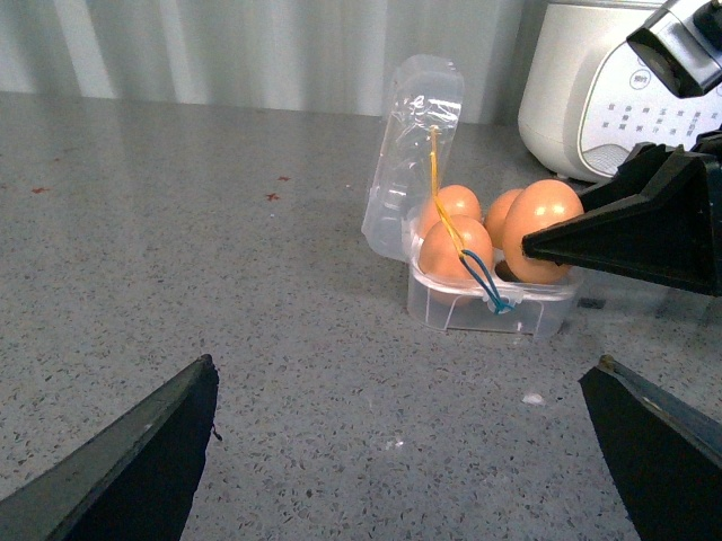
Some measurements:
(1) What's the depth to the big white plastic appliance at [599, 102]? (Unit: inches)
Solution: 16.3 inches
(2) Measure the point at [271, 111] to the big white plastic appliance at [599, 102], straight line. (Unit: inches)
Solution: 18.4 inches
(3) the depth at the point at [271, 111]? (Unit: inches)
Solution: 27.4 inches
(4) Could you estimate how far the point at [382, 41] is from the camera? (Unit: inches)
Solution: 25.7 inches
